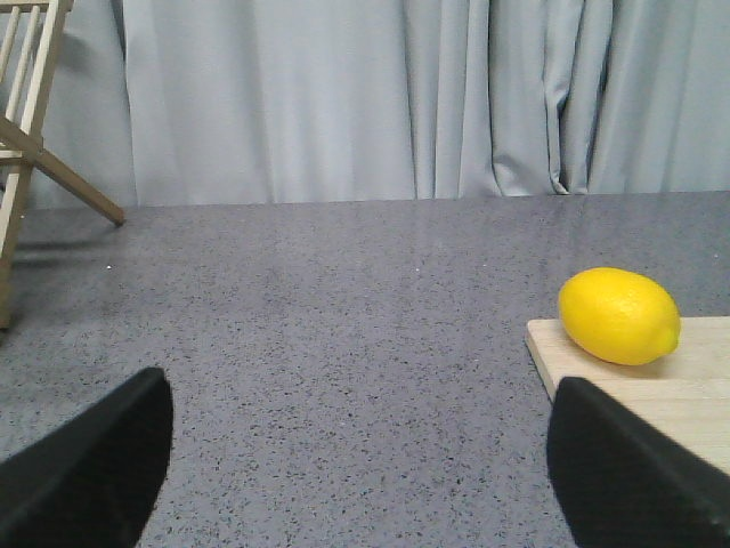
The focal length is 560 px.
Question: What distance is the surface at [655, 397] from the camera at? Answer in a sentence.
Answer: From the viewpoint of this photo, the surface at [655, 397] is 38.4cm away.

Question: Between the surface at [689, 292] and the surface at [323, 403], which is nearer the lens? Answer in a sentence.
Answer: In this photo, of the surface at [323, 403] and the surface at [689, 292], the one closer to the camera is the surface at [323, 403].

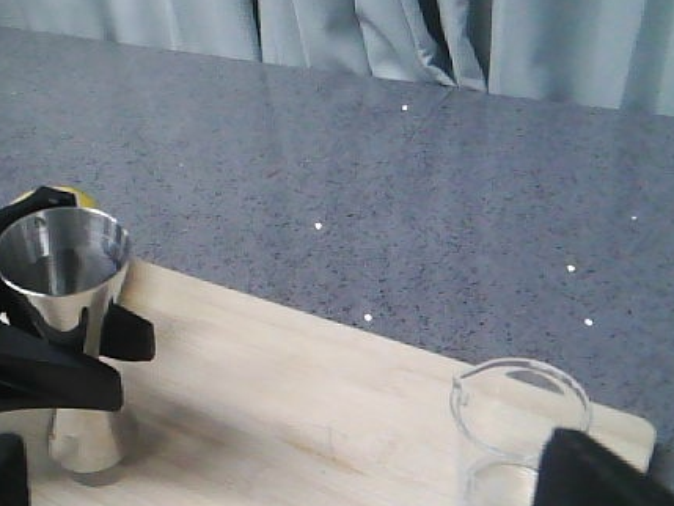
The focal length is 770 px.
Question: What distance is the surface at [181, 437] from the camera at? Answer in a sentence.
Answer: From the viewpoint of this photo, the surface at [181, 437] is 36.1cm away.

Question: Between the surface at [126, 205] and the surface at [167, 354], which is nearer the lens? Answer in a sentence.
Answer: In this photo, of the surface at [167, 354] and the surface at [126, 205], the one closer to the camera is the surface at [167, 354].

